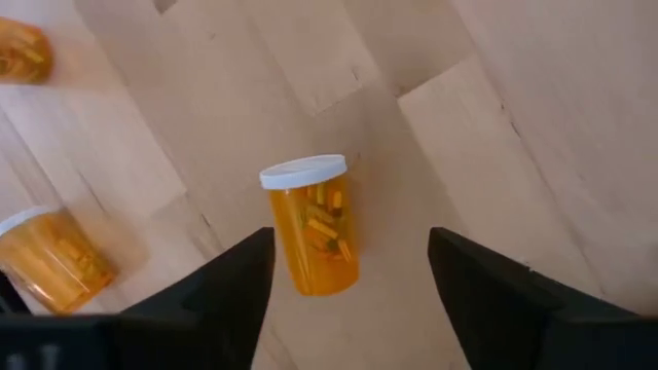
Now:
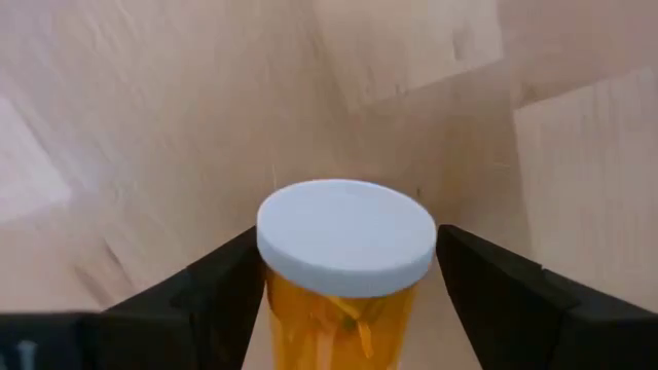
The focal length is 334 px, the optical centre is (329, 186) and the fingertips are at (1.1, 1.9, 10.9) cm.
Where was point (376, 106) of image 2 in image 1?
[323, 113]
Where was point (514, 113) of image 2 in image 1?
[398, 100]
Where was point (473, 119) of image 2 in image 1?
[376, 109]
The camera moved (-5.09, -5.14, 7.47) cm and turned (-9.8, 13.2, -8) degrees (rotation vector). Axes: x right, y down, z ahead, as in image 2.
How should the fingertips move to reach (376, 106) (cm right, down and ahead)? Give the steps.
Match in image 1: (323, 113)
Lens distortion: small
With the camera's turn undone = (323, 113) rotated by (9.8, -13.2, 8) degrees = (257, 41)
Shift in x = 257 − 376 = -119 px
Pixels from centre = 257 − 329 = -72 px
Depth = (focal length × move right − pixels from centre × move ahead) ÷ shift = (334 × (-5.09) − (-72) × 7.47) ÷ (-119) = (-1700.06 − (-537.84)) ÷ (-119) = -1162.22 ÷ (-119) = 9.8 cm
Right of the camera = (x − centre x) × depth ÷ focal length = (376 − 329) × 9.8 ÷ 334 = 1.4 cm
Down from the camera = (y − centre y) × depth ÷ focal length = (106 − 186) × 9.8 ÷ 334 = -2.3 cm
Offset = (right, down, depth) − fingertips = (1.4, -2.3, 9.8) − (1.1, 1.9, 10.9) = (0.3, -4.2, -1.1) cm
Between the fingers? no
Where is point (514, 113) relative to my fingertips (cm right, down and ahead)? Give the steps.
Match in image 1: (398, 100)
Lens distortion: small
With the camera's turn undone = (398, 100) rotated by (9.8, -13.2, 8) degrees = (338, 44)
Shift in x = 338 − 514 = -176 px
Pixels from centre = 338 − 329 = 9 px
Depth = (focal length × move right − pixels from centre × move ahead) ÷ shift = (334 × (-5.09) − 9 × 7.47) ÷ (-176) = (-1700.06 − 67.23) ÷ (-176) = -1767.29 ÷ (-176) = 10.0 cm
Right of the camera = (x − centre x) × depth ÷ focal length = (514 − 329) × 10.0 ÷ 334 = 5.5 cm
Down from the camera = (y − centre y) × depth ÷ focal length = (113 − 186) × 10.0 ÷ 334 = -2.2 cm
Offset = (right, down, depth) − fingertips = (5.5, -2.2, 10.0) − (1.1, 1.9, 10.9) = (4.4, -4.1, -0.9) cm
Between the fingers? no
